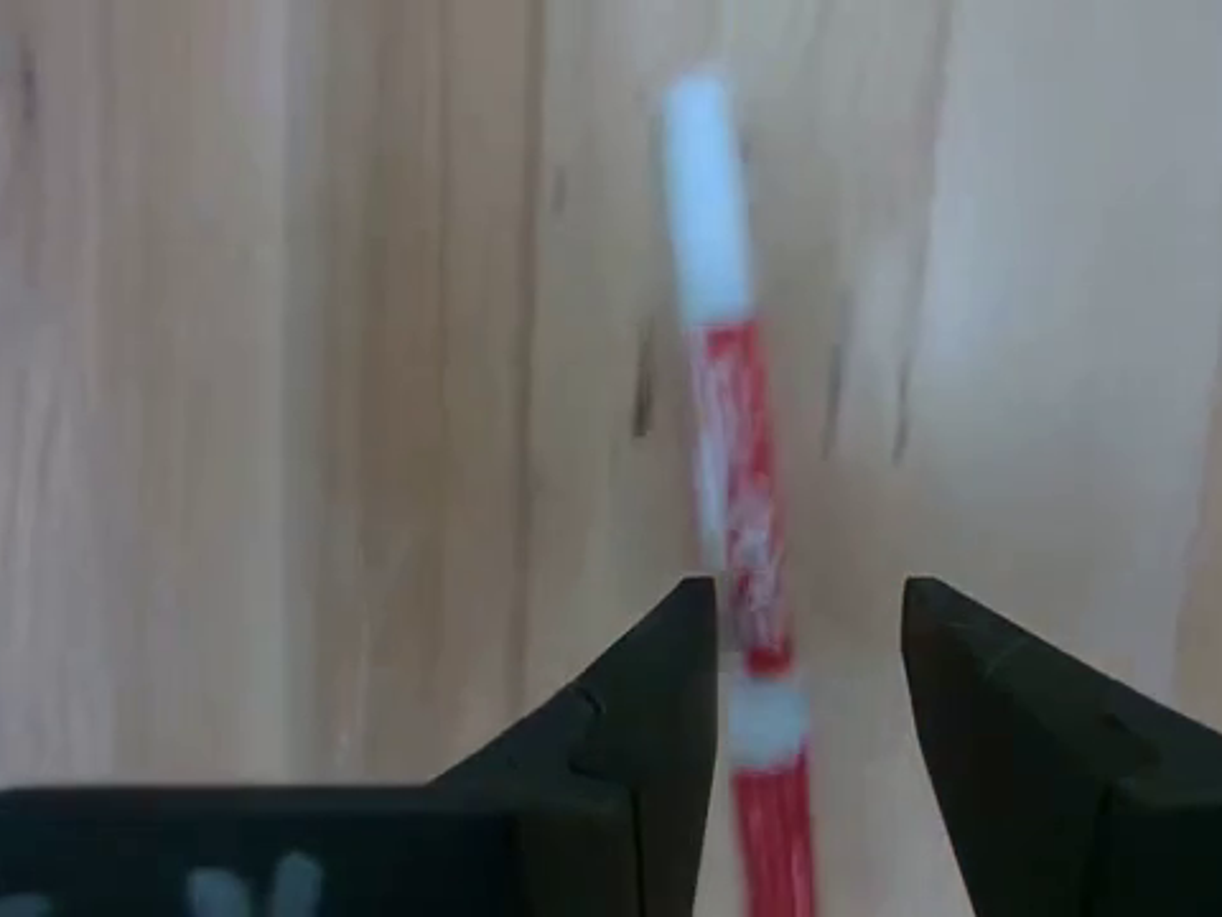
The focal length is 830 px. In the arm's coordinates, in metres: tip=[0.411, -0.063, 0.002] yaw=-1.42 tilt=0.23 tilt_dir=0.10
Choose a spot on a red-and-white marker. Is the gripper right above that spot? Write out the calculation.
Red-and-white marker: at (737, 492)
Where the gripper would land: (803, 580)
Gap right in the picture ~ -0.010 m
Gap up in the picture ~ 0.014 m
Picture right, in the arm's axes = (cos(yaw), sin(yaw)) = (cos(-1.42), sin(-1.42)) = (0.150, -0.989)
Picture up, in the arm's axes = (-sin(yaw), cos(yaw)) = (0.989, 0.150)
Move = gap right * picture right + gap up * picture up = -0.010 * (0.150, -0.989) + 0.014 * (0.989, 0.150) = (0.012, 0.012) m
Goal = tip + move = (0.411, -0.063) + (0.012, 0.012) = (0.423, -0.051) m
Length of the move = sqrt(0.012**2 + 0.012**2) = 0.017 m
Lined up (within 0.02 m)? 0.017 < 0.02, so yes
